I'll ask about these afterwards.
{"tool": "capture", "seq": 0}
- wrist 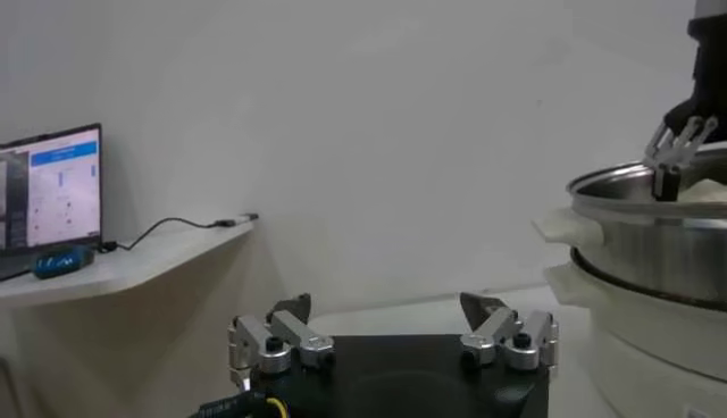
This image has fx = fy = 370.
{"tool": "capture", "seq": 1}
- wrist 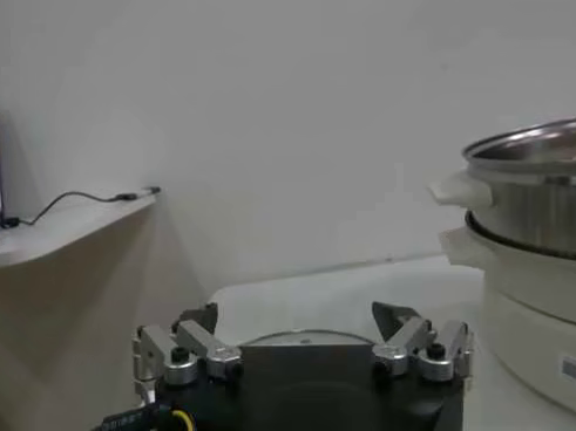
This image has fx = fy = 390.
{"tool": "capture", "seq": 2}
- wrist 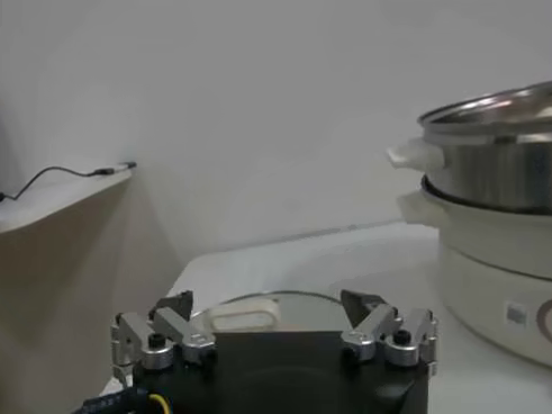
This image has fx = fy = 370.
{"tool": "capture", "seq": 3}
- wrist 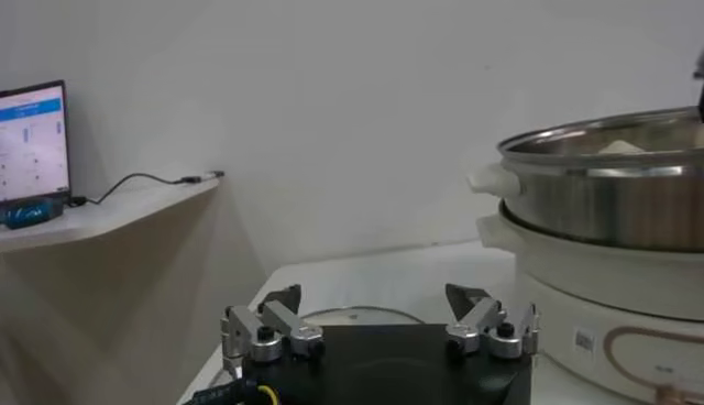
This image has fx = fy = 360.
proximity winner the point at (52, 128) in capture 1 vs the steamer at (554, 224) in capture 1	steamer at (554, 224) in capture 1
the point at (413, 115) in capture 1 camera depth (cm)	66.5
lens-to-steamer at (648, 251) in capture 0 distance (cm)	27.6
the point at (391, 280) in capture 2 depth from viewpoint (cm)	53.3
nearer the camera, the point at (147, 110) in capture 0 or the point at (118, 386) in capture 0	point at (147, 110) in capture 0
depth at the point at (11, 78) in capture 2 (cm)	71.4
